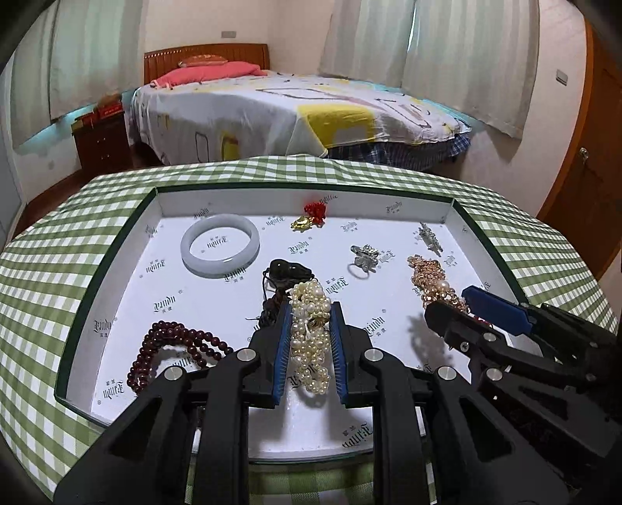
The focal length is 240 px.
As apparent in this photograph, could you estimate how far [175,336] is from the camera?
0.372 ft

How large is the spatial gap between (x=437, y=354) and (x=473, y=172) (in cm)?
166.3

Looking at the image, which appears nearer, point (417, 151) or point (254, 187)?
point (254, 187)

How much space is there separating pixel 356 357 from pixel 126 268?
0.601 feet

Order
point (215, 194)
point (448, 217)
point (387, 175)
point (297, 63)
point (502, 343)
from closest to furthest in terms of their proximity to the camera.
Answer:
point (502, 343), point (215, 194), point (448, 217), point (387, 175), point (297, 63)

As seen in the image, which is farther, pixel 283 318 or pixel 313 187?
pixel 313 187

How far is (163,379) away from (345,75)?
81.66 inches

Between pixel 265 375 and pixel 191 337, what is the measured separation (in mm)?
66

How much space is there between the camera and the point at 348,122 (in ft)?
1.428

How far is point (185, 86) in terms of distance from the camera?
3.476 feet

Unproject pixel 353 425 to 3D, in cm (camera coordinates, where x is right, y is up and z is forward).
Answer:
(2.3, -9.6, 10.4)

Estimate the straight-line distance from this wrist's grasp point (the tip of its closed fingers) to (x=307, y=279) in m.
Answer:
0.042

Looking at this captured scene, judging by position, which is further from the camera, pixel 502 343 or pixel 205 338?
pixel 205 338

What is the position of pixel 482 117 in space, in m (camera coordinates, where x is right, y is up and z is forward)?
(1.076, 0.843, 1.044)

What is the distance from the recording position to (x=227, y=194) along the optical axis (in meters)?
0.213

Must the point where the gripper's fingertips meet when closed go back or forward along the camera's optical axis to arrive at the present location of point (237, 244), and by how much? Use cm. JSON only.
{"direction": "forward", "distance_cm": 6.6}

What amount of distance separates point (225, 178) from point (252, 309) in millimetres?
186

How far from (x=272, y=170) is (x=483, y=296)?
297 millimetres

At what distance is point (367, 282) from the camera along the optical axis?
0.182m

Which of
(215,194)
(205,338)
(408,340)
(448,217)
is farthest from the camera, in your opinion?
(448,217)

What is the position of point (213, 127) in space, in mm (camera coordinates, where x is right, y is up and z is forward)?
(-263, 328, 541)

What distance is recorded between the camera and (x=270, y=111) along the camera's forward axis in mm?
394

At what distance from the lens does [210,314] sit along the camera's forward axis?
14.8cm

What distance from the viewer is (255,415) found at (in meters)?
0.104

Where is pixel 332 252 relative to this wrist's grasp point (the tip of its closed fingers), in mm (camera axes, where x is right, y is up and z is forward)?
(18, 34, 72)

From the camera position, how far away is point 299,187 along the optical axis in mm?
218

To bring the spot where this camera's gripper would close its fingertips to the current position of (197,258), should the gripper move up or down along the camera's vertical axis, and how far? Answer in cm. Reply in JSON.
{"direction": "up", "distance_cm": 2.9}
